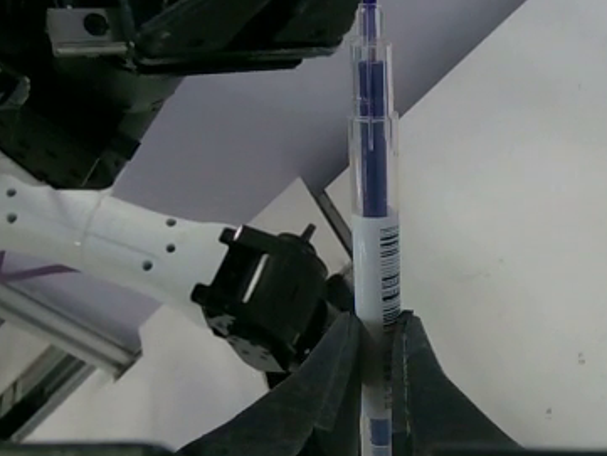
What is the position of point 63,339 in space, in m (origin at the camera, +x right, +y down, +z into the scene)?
(-0.265, 0.125, 0.779)

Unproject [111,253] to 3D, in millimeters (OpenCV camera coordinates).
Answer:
(-130, 18, 478)

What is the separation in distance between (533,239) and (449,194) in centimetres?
11.8

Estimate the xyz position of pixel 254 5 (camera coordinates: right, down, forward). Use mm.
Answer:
(-10, -49, 151)

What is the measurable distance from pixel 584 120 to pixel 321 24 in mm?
430

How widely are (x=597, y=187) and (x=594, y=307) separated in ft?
0.345

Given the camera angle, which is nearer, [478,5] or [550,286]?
[550,286]

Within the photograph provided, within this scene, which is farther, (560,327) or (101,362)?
(101,362)

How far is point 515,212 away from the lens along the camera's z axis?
1.712 feet

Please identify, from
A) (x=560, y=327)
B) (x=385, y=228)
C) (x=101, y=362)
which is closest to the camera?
(x=385, y=228)

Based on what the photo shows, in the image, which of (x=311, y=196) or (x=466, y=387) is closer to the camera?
(x=466, y=387)

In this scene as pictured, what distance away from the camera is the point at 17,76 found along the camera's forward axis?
29.0cm

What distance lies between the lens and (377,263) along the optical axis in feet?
0.438

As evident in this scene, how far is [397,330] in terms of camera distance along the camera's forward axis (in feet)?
0.434

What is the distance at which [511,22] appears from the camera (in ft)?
2.265

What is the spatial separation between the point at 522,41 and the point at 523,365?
0.373 m

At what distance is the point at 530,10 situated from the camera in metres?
0.679

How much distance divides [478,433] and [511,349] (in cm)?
39.2

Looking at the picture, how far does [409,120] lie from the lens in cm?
71.4

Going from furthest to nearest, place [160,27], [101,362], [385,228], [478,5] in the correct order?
1. [101,362]
2. [478,5]
3. [160,27]
4. [385,228]

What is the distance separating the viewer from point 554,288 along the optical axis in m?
0.451

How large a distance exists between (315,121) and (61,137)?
0.480 m

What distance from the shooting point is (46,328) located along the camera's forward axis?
76.9 cm
